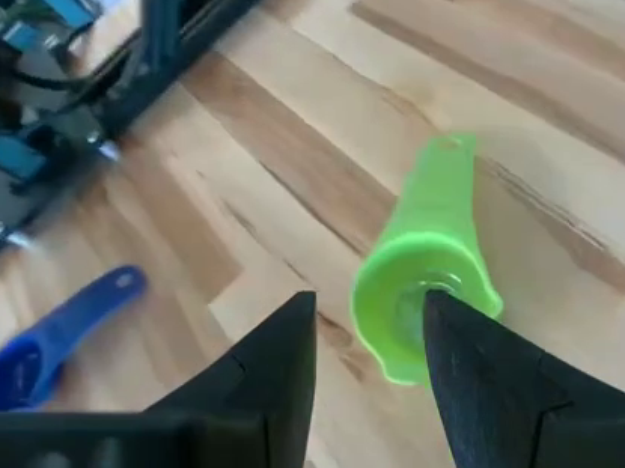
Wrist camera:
Can you tell how far the blue cup located at (59,360) is from the camera? Tell me briefly. Depth: 0.326m.
From the camera's point of view, which is nearer: the point at (167,282) or the point at (520,152)? Tell me briefly. The point at (520,152) is the nearer one.
Give me the direct distance from the blue cup located at (59,360) to the point at (167,282). Tell me briefly. Somewhere around 0.085m.
